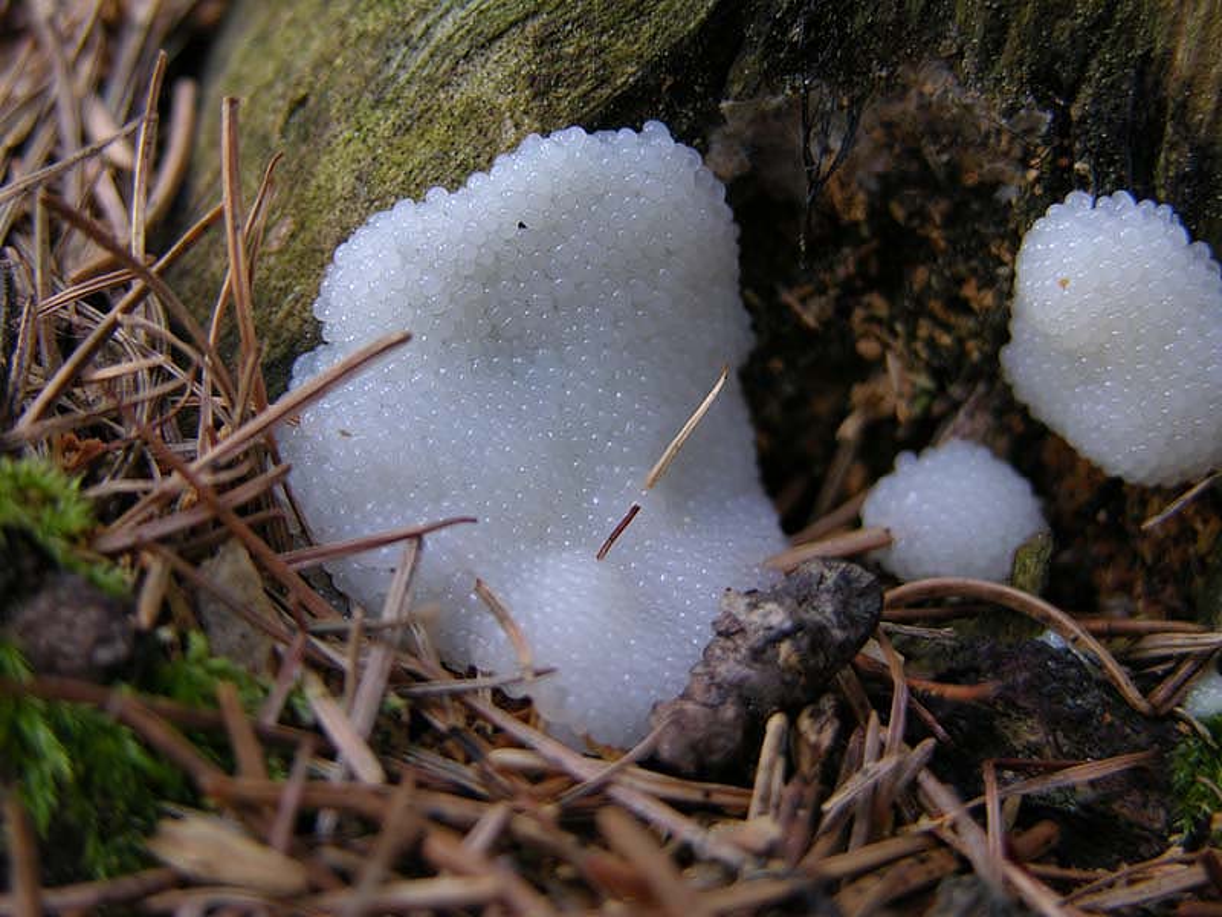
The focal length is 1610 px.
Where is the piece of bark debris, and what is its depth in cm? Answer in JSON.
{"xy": [767, 661], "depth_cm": 8.8}
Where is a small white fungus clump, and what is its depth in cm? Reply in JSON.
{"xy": [549, 416], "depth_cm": 9.9}
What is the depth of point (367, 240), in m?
0.096
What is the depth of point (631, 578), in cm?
9.7
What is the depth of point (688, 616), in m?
0.095
